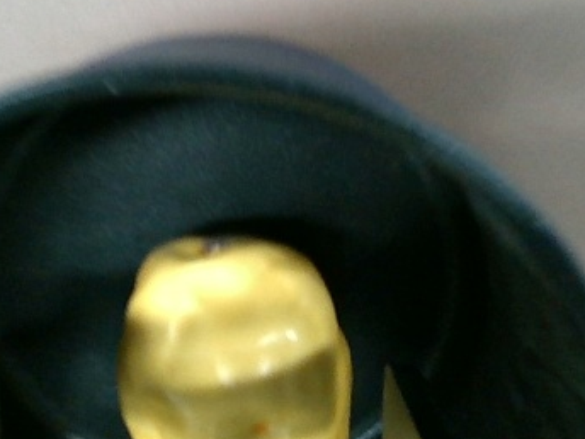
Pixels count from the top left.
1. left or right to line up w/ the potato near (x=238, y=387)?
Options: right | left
right
